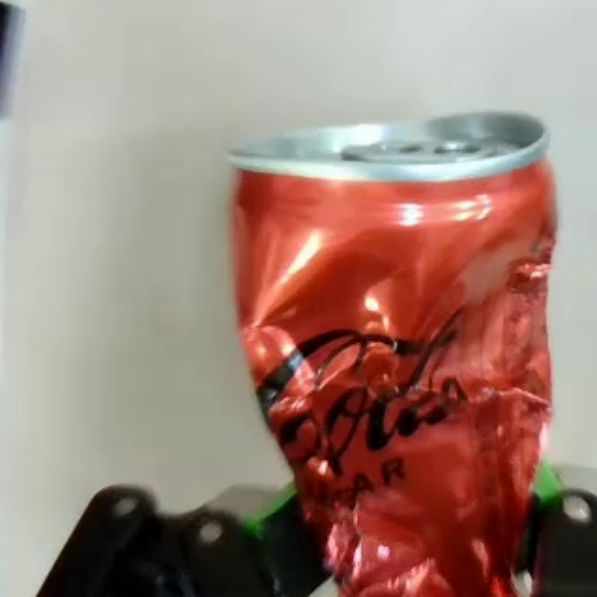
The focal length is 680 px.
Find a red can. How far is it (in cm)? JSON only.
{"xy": [395, 244], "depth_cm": 10.3}
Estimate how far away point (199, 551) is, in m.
0.097
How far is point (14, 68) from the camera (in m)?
0.151
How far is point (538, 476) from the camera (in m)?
0.120
